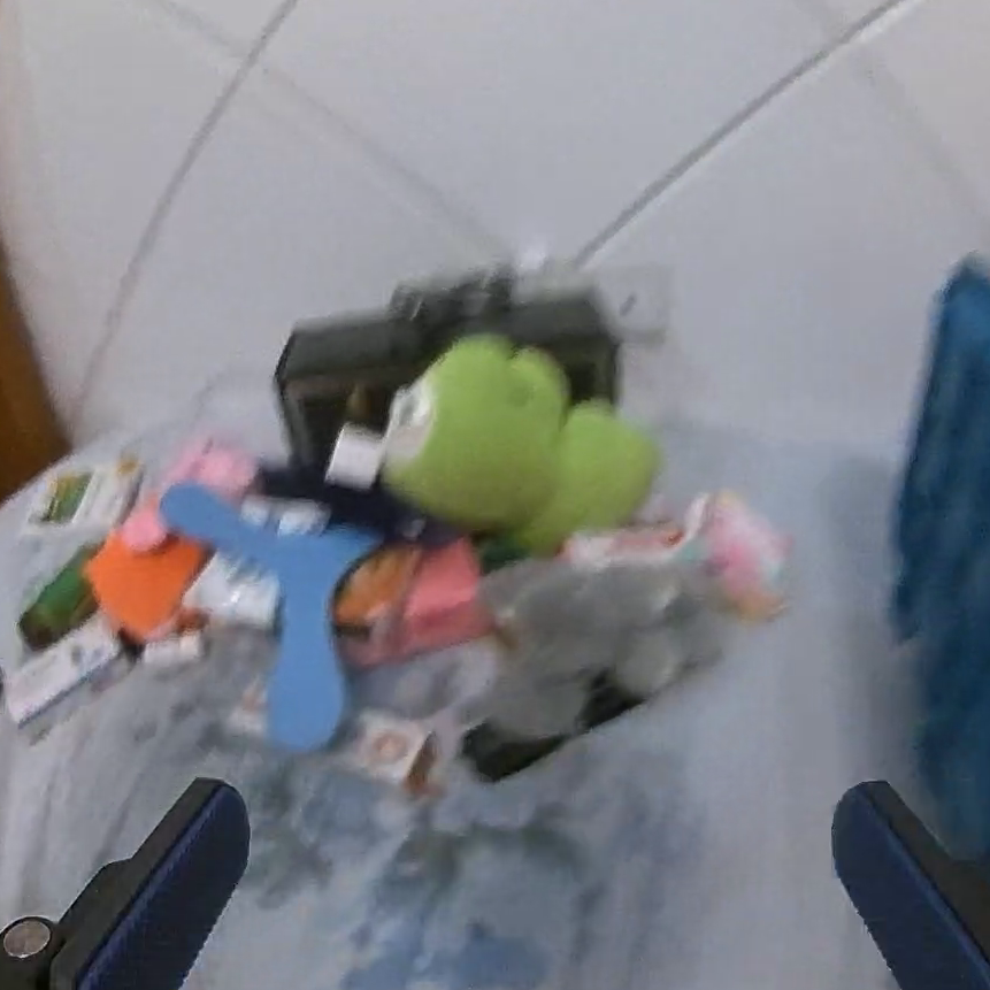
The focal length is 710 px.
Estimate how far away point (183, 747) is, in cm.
47.5
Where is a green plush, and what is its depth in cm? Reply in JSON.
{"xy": [488, 444], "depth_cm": 46.9}
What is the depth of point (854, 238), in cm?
61.8
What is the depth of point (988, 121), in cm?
49.6
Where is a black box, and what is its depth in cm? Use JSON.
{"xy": [340, 371], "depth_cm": 52.8}
